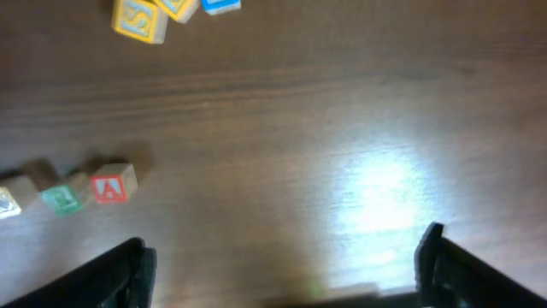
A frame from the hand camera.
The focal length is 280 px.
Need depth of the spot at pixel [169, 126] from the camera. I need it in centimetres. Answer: 29.1 centimetres.
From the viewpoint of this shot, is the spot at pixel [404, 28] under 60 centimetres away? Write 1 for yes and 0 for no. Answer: 1
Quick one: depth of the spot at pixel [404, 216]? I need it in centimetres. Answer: About 35.3 centimetres.
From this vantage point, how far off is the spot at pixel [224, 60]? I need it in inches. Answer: 10.6 inches or so.
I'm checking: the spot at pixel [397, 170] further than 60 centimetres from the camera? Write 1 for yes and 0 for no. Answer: 0
